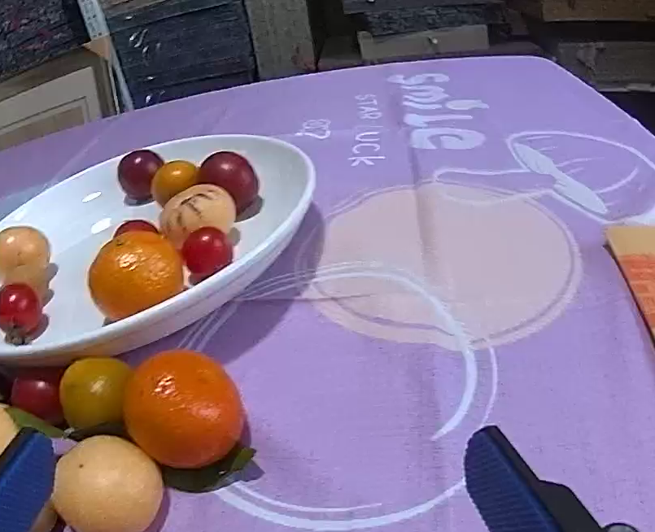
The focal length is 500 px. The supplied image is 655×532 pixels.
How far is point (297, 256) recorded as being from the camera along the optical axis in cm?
29.5

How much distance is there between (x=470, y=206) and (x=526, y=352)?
0.130 metres

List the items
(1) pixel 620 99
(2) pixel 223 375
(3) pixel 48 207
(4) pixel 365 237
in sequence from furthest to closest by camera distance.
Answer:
(1) pixel 620 99 → (3) pixel 48 207 → (4) pixel 365 237 → (2) pixel 223 375

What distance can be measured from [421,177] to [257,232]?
13.0 cm

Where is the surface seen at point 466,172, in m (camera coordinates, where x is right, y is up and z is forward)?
(0.103, 0.069, 0.355)

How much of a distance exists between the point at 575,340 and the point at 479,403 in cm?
6.1

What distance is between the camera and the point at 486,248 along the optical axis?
0.276m

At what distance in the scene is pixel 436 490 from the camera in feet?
0.539

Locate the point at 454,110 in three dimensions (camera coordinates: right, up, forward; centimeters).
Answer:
(12.8, 15.3, 46.6)

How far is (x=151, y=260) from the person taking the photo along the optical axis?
0.224 metres

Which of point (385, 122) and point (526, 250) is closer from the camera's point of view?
point (526, 250)

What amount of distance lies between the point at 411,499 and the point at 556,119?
39.0 cm

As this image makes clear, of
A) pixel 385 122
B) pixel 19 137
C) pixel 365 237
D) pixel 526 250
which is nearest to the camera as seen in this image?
pixel 526 250

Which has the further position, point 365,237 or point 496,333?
point 365,237

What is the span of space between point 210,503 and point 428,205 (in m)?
0.228

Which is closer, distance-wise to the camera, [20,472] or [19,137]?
[20,472]

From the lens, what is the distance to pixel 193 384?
0.567ft

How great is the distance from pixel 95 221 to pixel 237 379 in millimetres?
219

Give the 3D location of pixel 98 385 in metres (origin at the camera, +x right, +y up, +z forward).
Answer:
(-0.092, -0.048, 0.183)

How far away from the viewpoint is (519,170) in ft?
1.139

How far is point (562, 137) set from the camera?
15.29 inches

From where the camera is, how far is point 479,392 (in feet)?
0.647

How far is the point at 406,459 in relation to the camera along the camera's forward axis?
0.177 m
